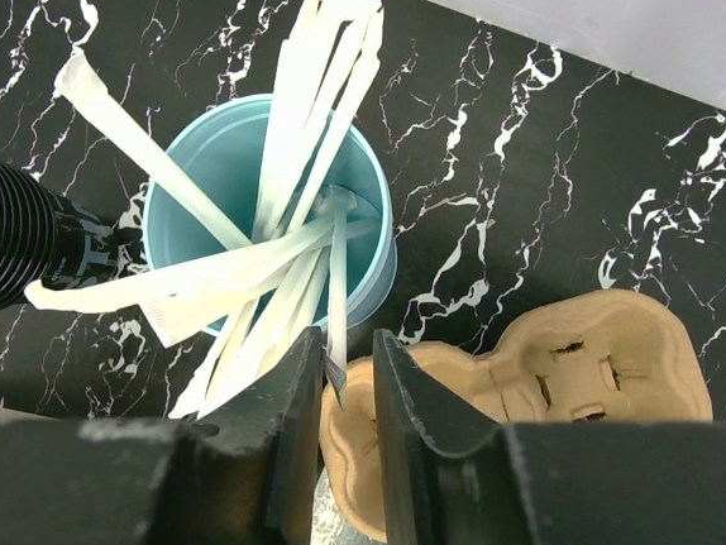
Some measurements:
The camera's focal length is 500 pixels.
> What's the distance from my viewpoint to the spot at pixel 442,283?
34.9 centimeters
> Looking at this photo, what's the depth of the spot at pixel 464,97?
35.9 centimeters
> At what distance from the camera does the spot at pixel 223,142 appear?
22.4 centimeters
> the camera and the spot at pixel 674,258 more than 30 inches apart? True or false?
false
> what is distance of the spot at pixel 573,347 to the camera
31.6 centimeters
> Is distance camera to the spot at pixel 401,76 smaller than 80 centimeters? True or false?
true
